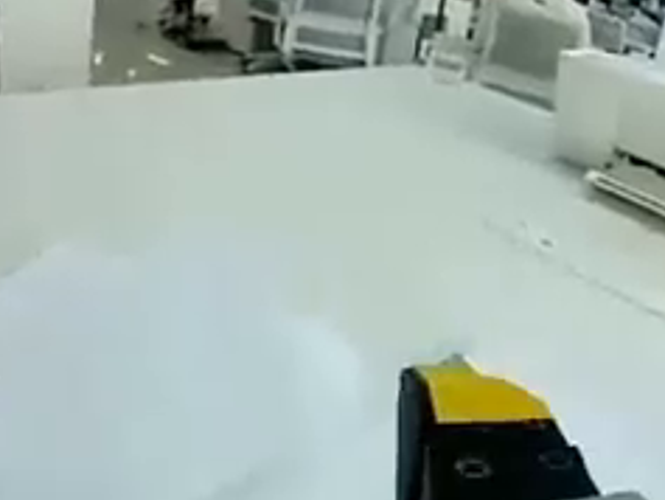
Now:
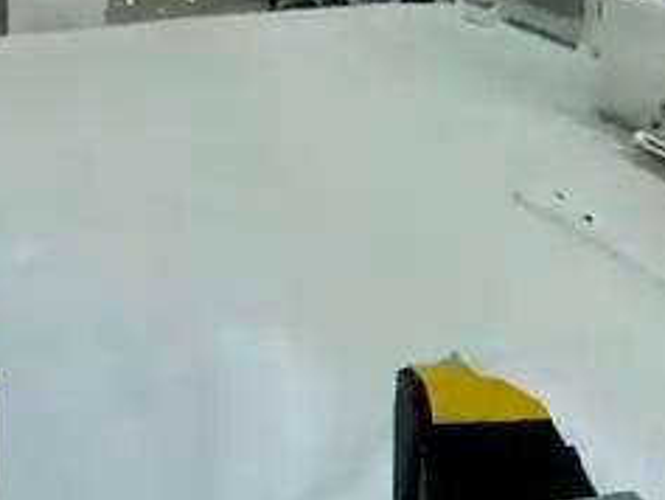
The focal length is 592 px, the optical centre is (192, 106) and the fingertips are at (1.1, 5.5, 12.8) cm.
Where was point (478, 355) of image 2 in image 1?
[476, 354]
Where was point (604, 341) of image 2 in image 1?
[564, 331]
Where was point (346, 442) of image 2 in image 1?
[368, 400]
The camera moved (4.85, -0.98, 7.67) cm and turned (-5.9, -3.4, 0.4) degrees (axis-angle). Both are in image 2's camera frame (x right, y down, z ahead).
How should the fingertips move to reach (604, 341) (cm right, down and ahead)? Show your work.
In image 1: (564, 331)
Lens distortion: noticeable, but triangulation still works here
Without the rotation = (564, 331) rotated by (5.9, 3.4, -0.4) degrees = (603, 268)
Parallax in y = 268 - 341 = -73 px
Pixels from centre = 268 - 106 = 162 px
Depth = (focal length * move down - pixels from centre * move ahead) / parallax = (592 * (-0.98) - 162 * 7.67) / (-73) = (-580.16 - 1242.54) / (-73) = -1822.7 / (-73) = 25.0 cm
Right of the camera: about 22.8 cm
Down from the camera: about 13.0 cm
Offset = (right, down, depth) - fingertips = (22.8, 13.0, 25.0) - (1.1, 5.5, 12.8) = (21.7, 7.5, 12.2) cm
Between the fingers? no
